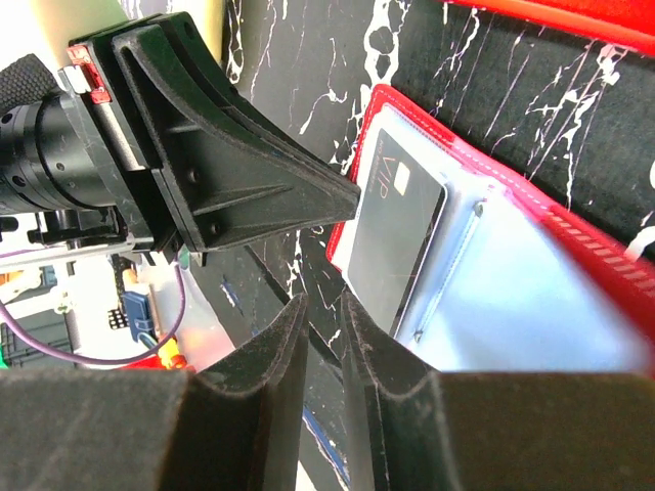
### How much space is there between your fingertips and the black card located at <403, 198>?
5.5 cm

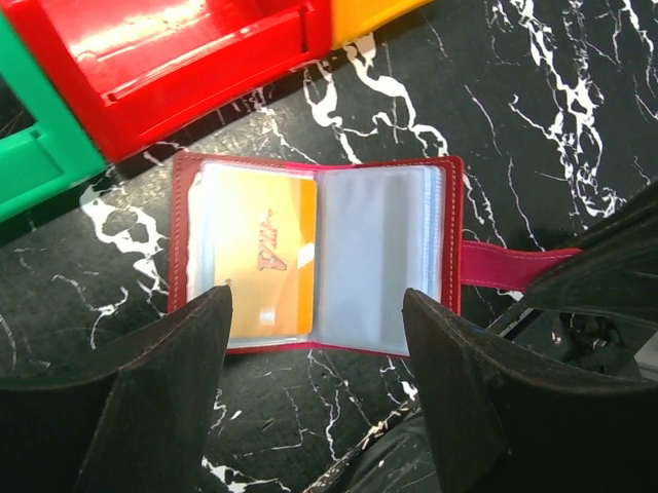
### How much space is there between your fingertips and the yellow-orange card located at <265, 211>?
7.5 cm

